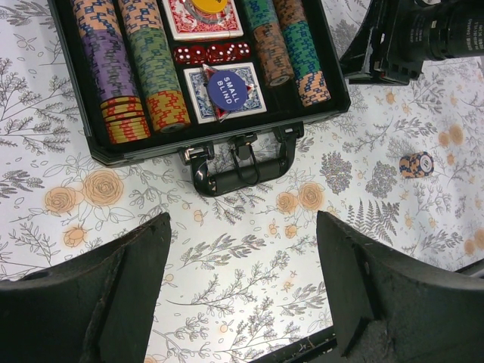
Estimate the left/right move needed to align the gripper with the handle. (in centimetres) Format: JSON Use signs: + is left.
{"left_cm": 3.8}
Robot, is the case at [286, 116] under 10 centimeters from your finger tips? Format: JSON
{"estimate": false}
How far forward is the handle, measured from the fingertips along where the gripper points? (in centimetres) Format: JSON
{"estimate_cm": 13.3}
